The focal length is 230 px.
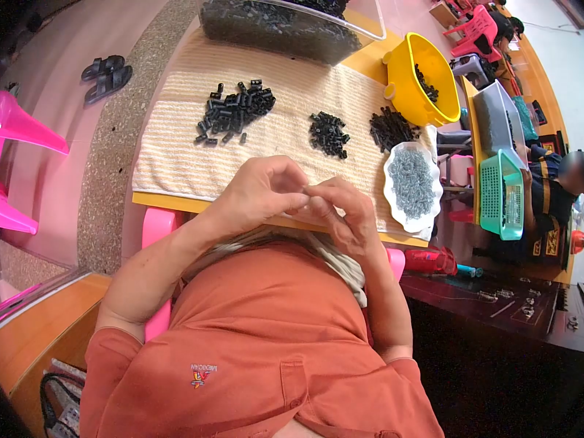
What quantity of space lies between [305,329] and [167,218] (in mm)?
245

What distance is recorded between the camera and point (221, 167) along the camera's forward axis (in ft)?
1.032

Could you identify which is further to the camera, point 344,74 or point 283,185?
point 344,74

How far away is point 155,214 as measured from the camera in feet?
0.949

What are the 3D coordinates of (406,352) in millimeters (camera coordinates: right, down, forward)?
(208, 247, 320)

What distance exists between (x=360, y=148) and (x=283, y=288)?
28.3 cm

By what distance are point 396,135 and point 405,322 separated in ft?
1.186

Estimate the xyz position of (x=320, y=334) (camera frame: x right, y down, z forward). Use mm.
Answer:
(34, 143, 250)

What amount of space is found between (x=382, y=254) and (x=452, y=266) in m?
0.962

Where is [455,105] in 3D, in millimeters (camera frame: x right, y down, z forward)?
(371, -267, 366)

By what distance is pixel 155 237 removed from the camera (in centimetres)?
28.7

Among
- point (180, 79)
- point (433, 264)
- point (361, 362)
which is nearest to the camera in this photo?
point (361, 362)

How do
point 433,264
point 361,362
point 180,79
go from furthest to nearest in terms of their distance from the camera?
point 433,264
point 180,79
point 361,362

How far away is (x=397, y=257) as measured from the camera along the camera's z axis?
17.07 inches

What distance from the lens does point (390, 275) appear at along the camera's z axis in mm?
309

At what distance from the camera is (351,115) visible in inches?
14.97

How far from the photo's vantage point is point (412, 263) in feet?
3.301

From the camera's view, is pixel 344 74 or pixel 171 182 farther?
pixel 344 74

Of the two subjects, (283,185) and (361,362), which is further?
(283,185)

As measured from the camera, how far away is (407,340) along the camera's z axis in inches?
13.53

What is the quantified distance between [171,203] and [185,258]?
3.71 inches

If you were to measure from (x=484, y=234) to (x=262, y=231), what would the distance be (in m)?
1.944

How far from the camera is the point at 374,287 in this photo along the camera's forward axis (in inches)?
12.62
